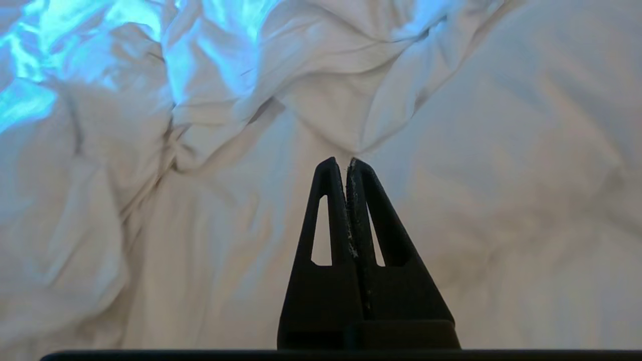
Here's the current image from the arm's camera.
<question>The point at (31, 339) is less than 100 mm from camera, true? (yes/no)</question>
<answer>No.</answer>
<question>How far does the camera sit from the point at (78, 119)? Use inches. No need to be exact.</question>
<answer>About 12 in.</answer>
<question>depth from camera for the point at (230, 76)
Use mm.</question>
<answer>About 324 mm.</answer>
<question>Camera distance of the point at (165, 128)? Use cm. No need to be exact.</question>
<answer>About 32 cm.</answer>
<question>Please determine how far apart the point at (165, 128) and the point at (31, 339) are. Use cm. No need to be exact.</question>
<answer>About 20 cm.</answer>
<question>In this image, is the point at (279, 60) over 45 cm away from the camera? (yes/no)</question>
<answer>No.</answer>
